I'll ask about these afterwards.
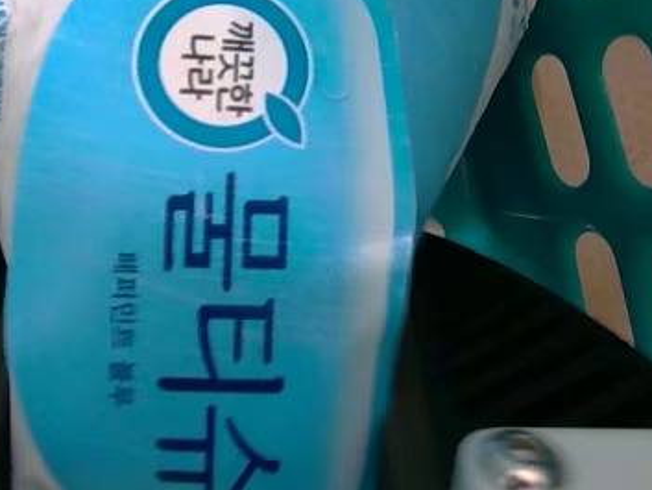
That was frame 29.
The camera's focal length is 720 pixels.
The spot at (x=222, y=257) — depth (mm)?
Approx. 83 mm.
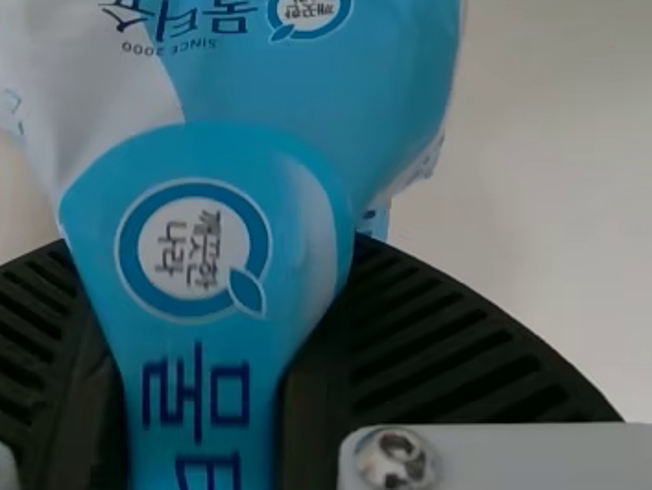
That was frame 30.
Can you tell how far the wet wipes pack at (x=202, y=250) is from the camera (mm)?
Approx. 88 mm.
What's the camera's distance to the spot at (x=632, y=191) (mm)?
Approx. 200 mm.
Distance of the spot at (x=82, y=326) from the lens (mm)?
Approx. 94 mm.
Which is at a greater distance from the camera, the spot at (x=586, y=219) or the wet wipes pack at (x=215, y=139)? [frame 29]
The spot at (x=586, y=219).
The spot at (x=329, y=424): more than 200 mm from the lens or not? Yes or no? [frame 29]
No.
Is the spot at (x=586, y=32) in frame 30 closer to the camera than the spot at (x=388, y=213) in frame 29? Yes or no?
No.
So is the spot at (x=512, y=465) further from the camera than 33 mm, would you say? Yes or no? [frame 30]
Yes.
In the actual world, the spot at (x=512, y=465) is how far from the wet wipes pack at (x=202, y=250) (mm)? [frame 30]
Approx. 42 mm.
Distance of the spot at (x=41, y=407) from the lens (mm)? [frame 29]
Approx. 84 mm.
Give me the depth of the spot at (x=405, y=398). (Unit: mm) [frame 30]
Approx. 85 mm.
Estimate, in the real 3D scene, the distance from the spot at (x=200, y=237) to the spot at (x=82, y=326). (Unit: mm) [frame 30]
Approx. 21 mm.
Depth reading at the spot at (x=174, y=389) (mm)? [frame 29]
Approx. 86 mm.
